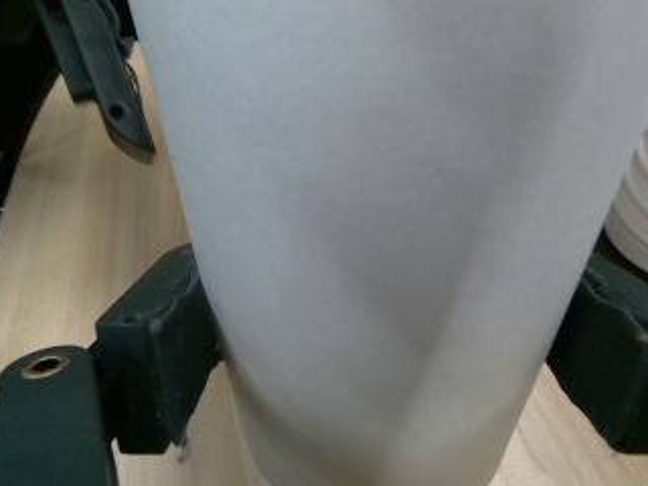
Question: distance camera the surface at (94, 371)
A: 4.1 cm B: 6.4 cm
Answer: B

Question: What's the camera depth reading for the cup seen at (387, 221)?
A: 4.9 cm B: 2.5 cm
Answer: A

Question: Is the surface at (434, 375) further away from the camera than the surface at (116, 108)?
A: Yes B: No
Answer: B

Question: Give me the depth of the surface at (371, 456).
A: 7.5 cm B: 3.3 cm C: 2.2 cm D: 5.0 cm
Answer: A

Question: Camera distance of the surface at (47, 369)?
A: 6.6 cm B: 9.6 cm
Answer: A

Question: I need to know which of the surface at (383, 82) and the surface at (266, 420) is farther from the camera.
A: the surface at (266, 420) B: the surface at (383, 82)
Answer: A

